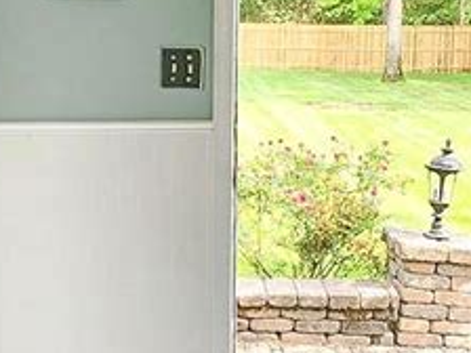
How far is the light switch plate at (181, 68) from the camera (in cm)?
256.1
